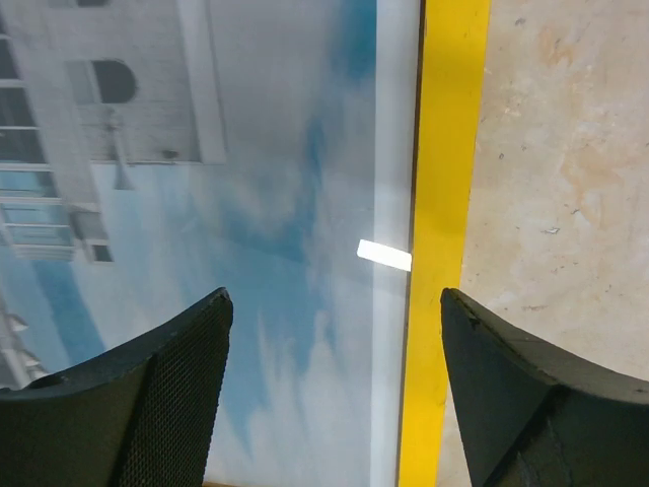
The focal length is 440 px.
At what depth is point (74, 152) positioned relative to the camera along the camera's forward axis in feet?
0.657

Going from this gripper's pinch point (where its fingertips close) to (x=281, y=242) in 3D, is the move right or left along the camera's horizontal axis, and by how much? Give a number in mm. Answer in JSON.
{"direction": "left", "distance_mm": 23}

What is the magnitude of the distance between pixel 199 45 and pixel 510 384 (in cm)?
15.7

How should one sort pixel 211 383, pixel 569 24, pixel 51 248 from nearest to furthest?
pixel 211 383, pixel 569 24, pixel 51 248

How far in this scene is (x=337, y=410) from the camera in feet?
0.786

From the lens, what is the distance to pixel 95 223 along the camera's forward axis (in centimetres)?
21.7

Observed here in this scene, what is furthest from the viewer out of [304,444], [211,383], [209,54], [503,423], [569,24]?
[304,444]

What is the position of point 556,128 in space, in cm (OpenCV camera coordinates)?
(8.8, -4.4, 16.3)

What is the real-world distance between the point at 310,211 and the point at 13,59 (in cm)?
14.1

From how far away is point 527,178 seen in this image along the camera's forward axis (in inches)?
6.82

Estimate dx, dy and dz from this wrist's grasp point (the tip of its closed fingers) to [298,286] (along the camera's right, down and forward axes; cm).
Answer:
(-1.6, 0.1, 5.7)

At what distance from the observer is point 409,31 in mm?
151

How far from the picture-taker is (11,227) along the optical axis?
229 millimetres

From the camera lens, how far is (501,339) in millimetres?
103

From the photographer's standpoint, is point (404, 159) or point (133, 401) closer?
point (133, 401)

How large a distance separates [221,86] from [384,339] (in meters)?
0.133

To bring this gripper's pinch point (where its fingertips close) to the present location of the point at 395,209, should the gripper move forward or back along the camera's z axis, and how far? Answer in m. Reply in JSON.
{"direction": "forward", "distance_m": 0.031}

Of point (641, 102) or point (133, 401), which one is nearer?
point (133, 401)

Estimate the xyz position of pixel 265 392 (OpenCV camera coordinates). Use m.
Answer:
(-0.033, 0.082, 0.243)

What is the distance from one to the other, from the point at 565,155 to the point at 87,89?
19.6 cm

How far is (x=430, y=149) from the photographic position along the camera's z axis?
0.540ft

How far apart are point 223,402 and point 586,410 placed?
225 mm

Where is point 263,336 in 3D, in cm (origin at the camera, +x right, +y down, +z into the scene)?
(-3.1, 4.7, 22.5)

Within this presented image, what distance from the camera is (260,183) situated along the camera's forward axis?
0.613ft

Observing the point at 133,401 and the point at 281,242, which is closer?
the point at 133,401

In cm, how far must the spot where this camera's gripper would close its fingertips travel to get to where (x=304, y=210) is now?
5.3

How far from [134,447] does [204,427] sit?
4.2 centimetres
